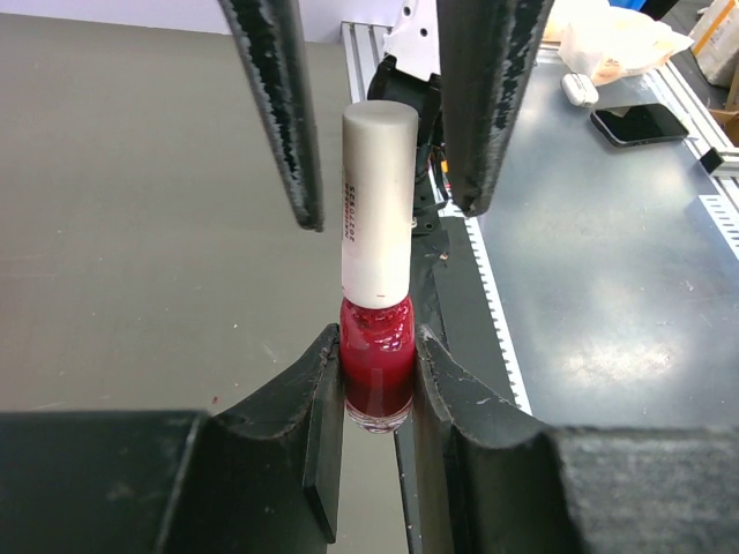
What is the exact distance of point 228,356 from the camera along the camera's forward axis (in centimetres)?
39.4

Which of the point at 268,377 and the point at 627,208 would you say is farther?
the point at 627,208

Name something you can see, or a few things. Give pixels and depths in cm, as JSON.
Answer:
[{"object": "polish bottle", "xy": [378, 382], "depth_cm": 11.5}]

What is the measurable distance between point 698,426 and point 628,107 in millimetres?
792

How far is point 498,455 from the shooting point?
4.3cm

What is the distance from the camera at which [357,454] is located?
369 millimetres

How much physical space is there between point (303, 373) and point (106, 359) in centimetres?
34.6

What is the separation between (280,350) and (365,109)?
343 mm

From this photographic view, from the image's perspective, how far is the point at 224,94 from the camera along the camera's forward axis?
1.873ft

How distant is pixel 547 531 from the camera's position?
35mm

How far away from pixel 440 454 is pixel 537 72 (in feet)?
2.545

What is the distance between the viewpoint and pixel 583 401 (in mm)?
423

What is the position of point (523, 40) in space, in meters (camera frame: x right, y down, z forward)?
(0.022, -0.034, 0.065)

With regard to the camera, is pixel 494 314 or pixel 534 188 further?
pixel 534 188

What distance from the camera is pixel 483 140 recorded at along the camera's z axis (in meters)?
0.076

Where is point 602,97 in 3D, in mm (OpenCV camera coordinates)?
(356, -283, 700)

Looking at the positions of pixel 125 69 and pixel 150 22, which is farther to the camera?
pixel 150 22

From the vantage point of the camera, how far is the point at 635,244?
0.545m
